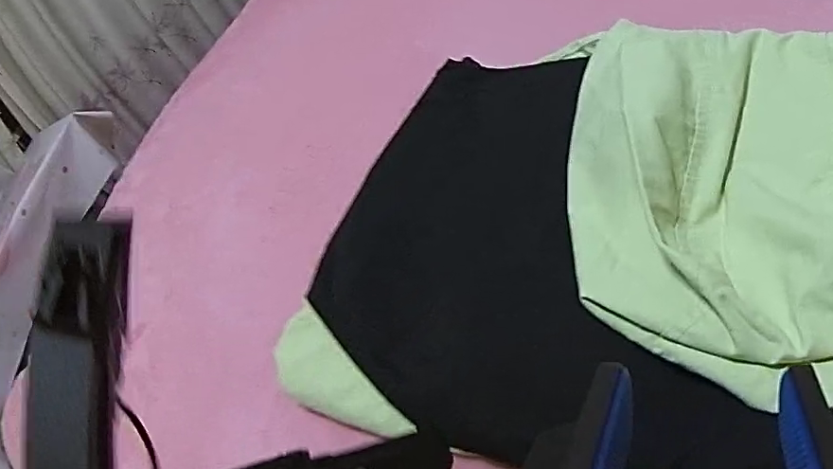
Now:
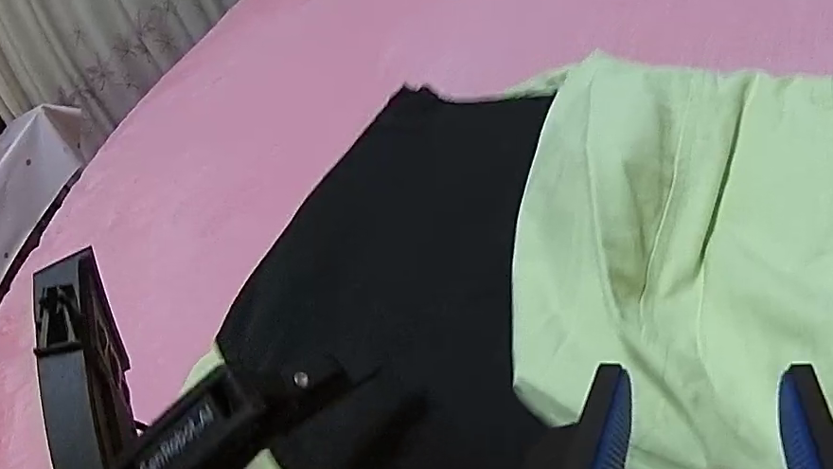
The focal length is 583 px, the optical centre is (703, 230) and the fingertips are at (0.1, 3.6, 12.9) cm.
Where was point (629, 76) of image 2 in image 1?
[652, 42]
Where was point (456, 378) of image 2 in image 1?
[529, 304]
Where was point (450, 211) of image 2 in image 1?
[507, 167]
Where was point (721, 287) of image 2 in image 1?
[739, 213]
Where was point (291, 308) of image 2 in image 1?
[372, 265]
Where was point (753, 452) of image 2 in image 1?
[769, 336]
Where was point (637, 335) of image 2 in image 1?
[675, 253]
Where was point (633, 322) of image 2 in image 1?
[671, 244]
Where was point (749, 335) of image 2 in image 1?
[762, 249]
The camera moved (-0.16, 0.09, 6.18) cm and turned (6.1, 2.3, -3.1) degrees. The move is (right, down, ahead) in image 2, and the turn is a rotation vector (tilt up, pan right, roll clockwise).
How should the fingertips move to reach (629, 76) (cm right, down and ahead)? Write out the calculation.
In image 1: (652, 42)
Lens distortion: too large to triangulate
Depth by eye ~ 33.3 cm
Right of the camera ~ -4.3 cm
Down from the camera ~ -9.1 cm
From the fingertips = (right, down, depth) - fingertips = (-4.3, -9.1, 33.3) - (0.1, 3.6, 12.9) = (-4.4, -12.7, 20.4) cm
Is that point where the fingertips would close? no
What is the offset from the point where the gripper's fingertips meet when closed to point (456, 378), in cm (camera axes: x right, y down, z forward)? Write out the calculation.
In image 1: (529, 304)
Lens distortion: too large to triangulate
Depth by eye ~ 22.8 cm
Right of the camera ~ -10.6 cm
Down from the camera ~ 6.3 cm
From the fingertips = (right, down, depth) - fingertips = (-10.6, 6.3, 22.8) - (0.1, 3.6, 12.9) = (-10.7, 2.7, 9.9) cm
Is that point where the fingertips would close? no
